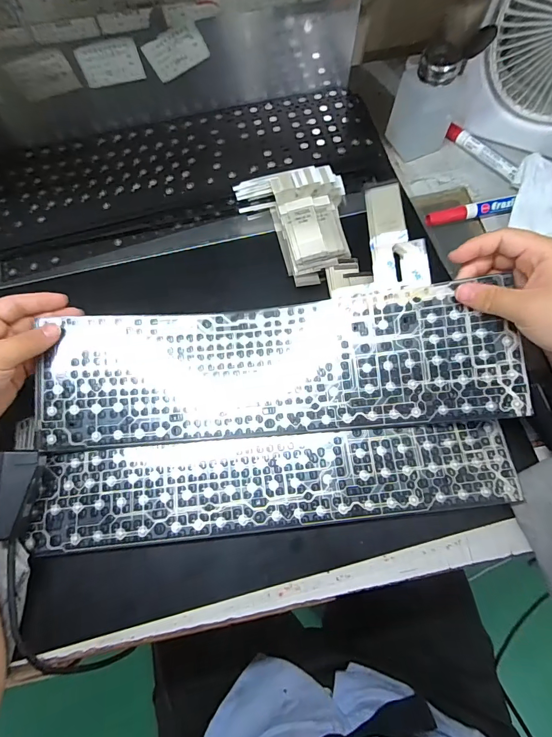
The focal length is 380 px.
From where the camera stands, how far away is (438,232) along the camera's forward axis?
1.411ft

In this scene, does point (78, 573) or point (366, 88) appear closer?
point (78, 573)

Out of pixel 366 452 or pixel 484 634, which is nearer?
pixel 366 452

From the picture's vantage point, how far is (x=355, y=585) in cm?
31.3

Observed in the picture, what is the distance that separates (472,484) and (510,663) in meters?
1.180

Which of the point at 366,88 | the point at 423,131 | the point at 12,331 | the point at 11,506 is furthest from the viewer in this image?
the point at 366,88

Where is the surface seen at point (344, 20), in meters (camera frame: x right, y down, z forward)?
(0.074, -0.373, 0.406)

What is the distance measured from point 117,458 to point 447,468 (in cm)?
29.4

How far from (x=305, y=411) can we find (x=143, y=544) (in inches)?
7.03

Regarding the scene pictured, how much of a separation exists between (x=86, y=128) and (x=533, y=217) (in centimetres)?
54.0

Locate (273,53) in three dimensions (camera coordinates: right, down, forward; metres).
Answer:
(-0.003, -0.357, 0.428)

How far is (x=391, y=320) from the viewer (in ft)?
1.141

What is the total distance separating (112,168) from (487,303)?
42.3 centimetres

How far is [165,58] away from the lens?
398mm

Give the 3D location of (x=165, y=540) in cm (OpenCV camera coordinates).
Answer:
(-9.3, 14.5, 31.9)

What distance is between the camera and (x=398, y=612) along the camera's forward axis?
1.754 feet

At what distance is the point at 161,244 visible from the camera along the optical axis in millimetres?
428

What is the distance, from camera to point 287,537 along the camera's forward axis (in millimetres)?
324

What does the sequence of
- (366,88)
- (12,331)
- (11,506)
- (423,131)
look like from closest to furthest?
1. (11,506)
2. (12,331)
3. (423,131)
4. (366,88)

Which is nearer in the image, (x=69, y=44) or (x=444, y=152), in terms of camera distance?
(x=69, y=44)

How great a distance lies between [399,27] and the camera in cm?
54.1

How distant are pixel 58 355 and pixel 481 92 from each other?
54.0cm

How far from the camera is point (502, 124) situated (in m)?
0.454
